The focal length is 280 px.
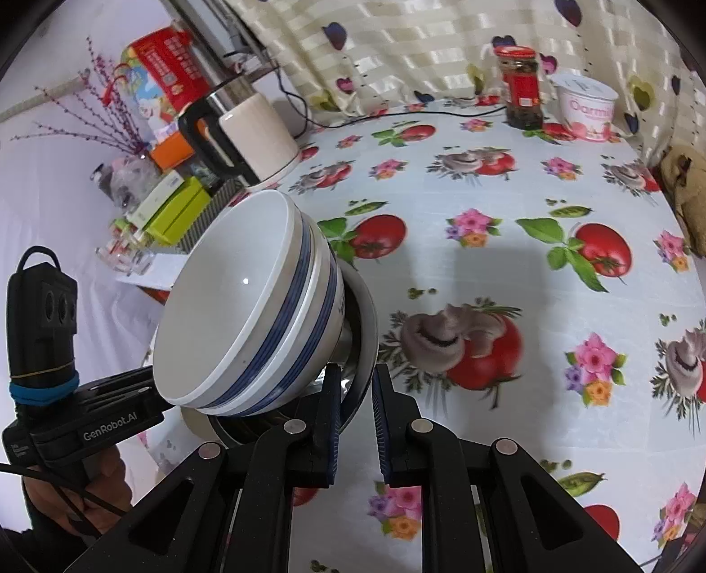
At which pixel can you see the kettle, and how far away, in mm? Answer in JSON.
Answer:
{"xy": [251, 139], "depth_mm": 444}

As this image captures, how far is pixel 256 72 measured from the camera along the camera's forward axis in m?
0.53

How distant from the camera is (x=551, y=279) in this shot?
194 millimetres

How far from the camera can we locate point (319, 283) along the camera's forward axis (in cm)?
10.8

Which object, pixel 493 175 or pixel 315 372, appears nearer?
pixel 315 372

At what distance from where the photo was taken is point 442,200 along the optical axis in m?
0.30

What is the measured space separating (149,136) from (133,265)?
1.424ft

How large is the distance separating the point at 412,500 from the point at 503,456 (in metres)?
0.14

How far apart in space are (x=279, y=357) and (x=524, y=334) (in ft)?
0.59

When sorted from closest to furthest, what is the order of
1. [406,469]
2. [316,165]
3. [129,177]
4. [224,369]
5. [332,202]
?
[406,469], [224,369], [332,202], [316,165], [129,177]

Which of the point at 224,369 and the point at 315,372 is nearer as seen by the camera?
the point at 224,369

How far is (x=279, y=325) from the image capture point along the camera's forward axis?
0.309ft

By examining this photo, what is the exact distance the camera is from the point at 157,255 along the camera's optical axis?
644mm

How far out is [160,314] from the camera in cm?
104.1

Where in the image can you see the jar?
(523,87)

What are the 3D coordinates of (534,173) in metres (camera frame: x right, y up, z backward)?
(0.222, 0.142, -0.266)

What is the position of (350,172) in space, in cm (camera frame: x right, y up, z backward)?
(-0.4, 18.1, -41.4)

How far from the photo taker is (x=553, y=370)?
0.514ft

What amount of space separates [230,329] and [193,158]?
67.1 centimetres
